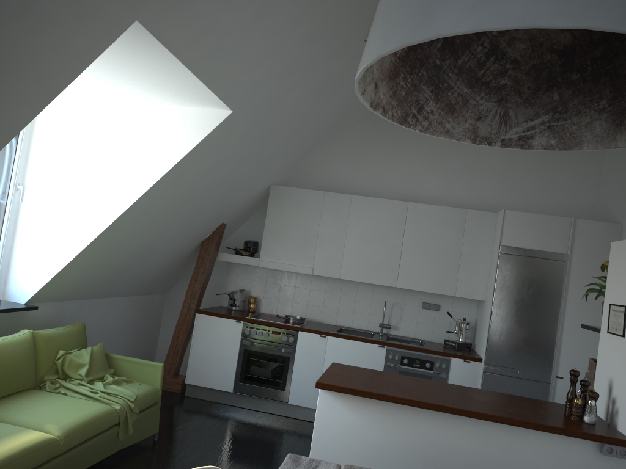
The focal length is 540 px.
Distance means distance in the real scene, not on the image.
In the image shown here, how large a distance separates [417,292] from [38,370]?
3.82 meters

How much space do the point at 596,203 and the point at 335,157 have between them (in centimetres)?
287

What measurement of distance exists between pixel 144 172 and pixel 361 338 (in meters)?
2.65

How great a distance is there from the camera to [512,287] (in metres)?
5.14

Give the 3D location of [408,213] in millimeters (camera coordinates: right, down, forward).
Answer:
(1000, -220, 5666)

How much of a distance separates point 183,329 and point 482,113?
4.96 m

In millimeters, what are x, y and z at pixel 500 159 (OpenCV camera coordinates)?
(2079, -835, 5997)

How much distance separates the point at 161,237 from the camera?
4962 millimetres

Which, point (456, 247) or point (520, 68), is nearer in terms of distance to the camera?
point (520, 68)

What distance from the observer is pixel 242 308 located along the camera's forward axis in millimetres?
6180

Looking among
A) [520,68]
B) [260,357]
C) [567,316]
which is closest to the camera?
[520,68]

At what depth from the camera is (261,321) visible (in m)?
5.55

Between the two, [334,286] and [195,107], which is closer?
[195,107]

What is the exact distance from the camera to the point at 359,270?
5709 mm

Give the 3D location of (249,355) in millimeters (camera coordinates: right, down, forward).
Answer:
(-654, 1236, 5550)

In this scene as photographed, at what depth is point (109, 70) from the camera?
11.1 ft

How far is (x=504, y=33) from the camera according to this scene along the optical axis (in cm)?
138

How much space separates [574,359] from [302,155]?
336cm

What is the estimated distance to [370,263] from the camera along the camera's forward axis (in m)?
5.69

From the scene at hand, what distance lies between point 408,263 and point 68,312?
10.7ft

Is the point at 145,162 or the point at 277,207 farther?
the point at 277,207

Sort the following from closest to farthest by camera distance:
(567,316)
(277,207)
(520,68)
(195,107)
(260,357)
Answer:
(520,68) → (195,107) → (567,316) → (260,357) → (277,207)

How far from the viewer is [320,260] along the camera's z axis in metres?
5.79
